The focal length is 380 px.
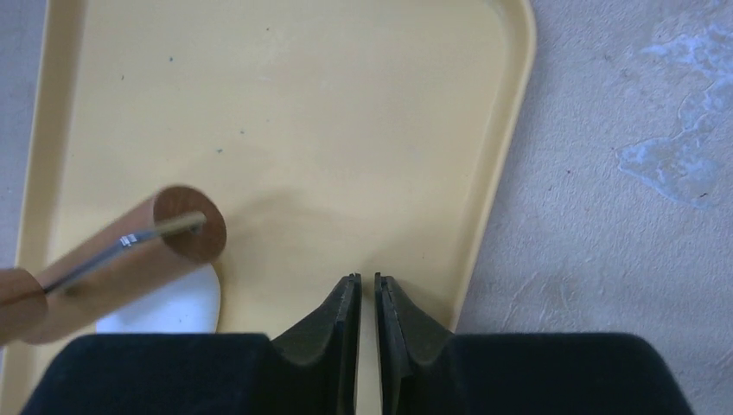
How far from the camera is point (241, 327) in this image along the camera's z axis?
0.572 feet

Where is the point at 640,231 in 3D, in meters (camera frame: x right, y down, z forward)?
(0.094, 0.007, 0.131)

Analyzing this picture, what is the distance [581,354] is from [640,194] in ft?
0.406

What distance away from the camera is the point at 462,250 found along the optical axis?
147 millimetres

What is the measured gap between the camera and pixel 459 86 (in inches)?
5.64

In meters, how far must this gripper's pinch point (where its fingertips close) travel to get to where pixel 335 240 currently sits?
0.023

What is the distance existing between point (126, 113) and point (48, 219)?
7.8cm

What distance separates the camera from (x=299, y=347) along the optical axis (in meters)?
0.077

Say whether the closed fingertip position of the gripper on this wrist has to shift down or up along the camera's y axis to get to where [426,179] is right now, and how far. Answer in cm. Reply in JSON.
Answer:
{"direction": "up", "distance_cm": 3.9}

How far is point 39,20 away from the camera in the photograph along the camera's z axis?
198 millimetres

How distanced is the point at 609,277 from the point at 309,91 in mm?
138

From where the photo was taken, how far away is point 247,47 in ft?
0.543

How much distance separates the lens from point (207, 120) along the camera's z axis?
0.173 meters

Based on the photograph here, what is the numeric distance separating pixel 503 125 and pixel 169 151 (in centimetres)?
15.2

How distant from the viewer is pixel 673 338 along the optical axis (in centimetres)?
13.0

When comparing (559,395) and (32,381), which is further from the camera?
(32,381)

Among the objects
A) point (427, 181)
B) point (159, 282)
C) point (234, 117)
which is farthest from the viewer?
point (234, 117)

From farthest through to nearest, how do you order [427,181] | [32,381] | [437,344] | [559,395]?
[32,381] > [427,181] > [437,344] > [559,395]

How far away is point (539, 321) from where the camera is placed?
0.141 meters

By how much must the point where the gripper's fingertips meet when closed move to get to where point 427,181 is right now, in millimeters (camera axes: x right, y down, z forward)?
(23, -38, 0)

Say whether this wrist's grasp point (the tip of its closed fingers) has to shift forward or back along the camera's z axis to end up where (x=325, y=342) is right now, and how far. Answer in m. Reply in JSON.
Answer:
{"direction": "back", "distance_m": 0.070}

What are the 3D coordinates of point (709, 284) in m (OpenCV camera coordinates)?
(0.114, 0.025, 0.126)

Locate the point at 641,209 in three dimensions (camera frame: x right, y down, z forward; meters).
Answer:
(0.094, -0.001, 0.130)

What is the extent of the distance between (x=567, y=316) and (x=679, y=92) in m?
0.086

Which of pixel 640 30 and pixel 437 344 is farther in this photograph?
pixel 640 30

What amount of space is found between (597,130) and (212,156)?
0.160m

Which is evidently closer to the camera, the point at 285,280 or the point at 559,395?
the point at 559,395
